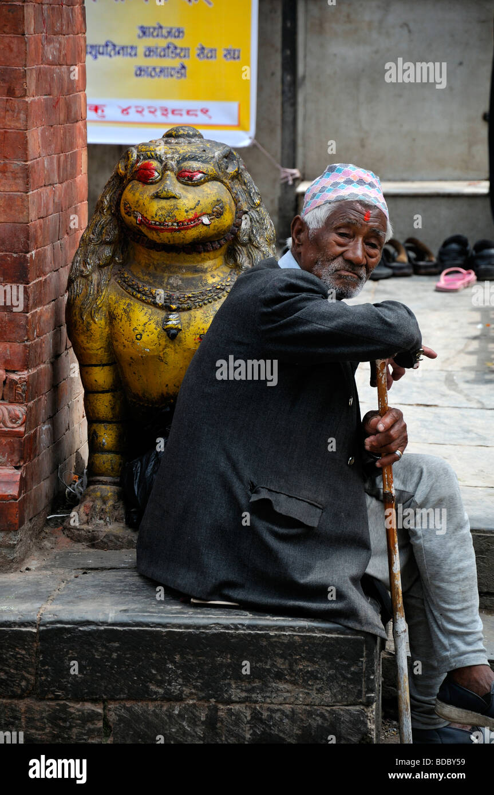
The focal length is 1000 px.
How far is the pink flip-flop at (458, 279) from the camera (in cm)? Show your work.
Opposite edges: (438, 281), (476, 281)
Physical span across the line of sight: about 31.0 cm
Apparent span = 476 - 438 = 38 px
Depth = focal length * physical span / apparent span = 1000 * 31.0 / 38 = 815.8 cm
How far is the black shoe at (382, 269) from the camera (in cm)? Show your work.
Opposite edges: (383, 259), (370, 279)
Physical span across the line of sight: about 20.1 cm
Apparent span = sqrt((383 - 370)^2 + (279 - 259)^2) = 24 px
Depth = focal length * physical span / apparent span = 1000 * 20.1 / 24 = 837.5 cm
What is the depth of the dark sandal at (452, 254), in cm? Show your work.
Opposite edges: (454, 234), (454, 267)
Physical span across the line of sight: about 27.8 cm
Apparent span = 267 - 234 = 33 px
Depth = focal length * physical span / apparent span = 1000 * 27.8 / 33 = 842.4 cm
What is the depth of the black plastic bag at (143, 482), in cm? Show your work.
Opposite edges: (160, 436), (130, 528)
Physical span across the line of sight: about 33.9 cm
Apparent span = sqrt((160 - 130)^2 + (528 - 436)^2) = 97 px
Depth = focal length * physical span / apparent span = 1000 * 33.9 / 97 = 349.5 cm
